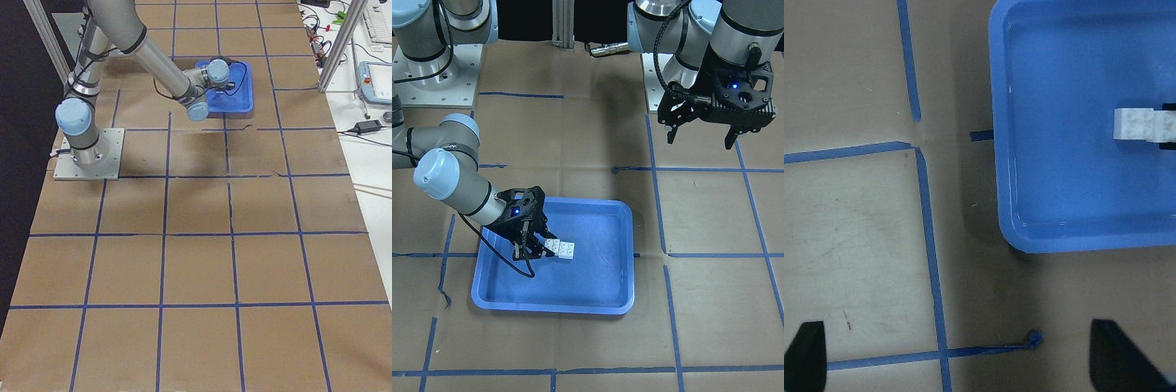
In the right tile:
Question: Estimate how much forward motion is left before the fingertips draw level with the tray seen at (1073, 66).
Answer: Looks like 310 millimeters.

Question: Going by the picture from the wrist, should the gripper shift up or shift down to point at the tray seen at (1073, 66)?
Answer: Shift up.

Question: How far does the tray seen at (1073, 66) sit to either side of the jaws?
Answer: 143 millimeters to the right, more or less.

